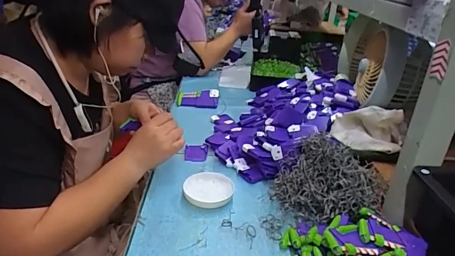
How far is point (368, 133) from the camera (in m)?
0.685
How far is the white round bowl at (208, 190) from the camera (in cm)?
65.1
